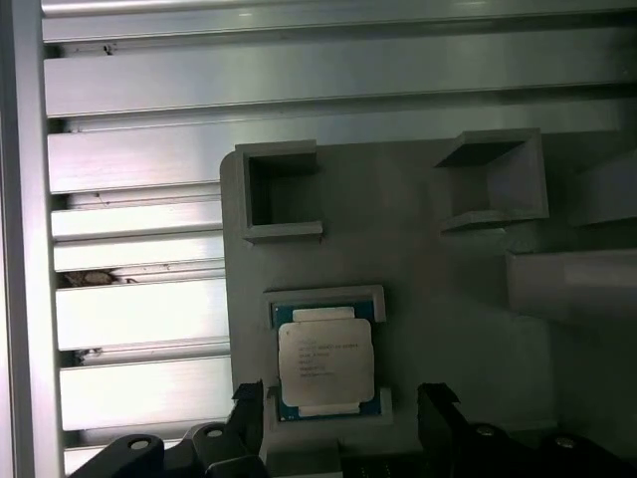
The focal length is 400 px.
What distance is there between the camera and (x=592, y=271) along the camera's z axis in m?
0.14

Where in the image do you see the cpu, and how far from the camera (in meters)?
(327, 361), 0.179 meters

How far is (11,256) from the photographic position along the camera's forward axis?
19.7 centimetres

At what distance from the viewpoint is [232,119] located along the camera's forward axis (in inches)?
8.02

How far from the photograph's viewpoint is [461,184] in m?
0.20

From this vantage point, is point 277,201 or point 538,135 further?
point 277,201

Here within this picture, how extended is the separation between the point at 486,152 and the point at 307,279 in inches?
4.01

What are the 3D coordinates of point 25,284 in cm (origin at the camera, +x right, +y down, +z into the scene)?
(-14.8, 2.0, 19.7)

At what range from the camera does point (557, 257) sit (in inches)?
6.35

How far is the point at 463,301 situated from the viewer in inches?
7.75

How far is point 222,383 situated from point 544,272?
161 millimetres

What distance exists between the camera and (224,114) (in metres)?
0.20

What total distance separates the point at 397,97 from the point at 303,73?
5.1 centimetres

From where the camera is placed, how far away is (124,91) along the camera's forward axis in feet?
0.66

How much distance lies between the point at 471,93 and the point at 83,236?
216mm

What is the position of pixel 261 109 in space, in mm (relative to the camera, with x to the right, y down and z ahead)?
(-30, -70, 205)

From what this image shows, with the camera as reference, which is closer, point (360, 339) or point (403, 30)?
point (360, 339)
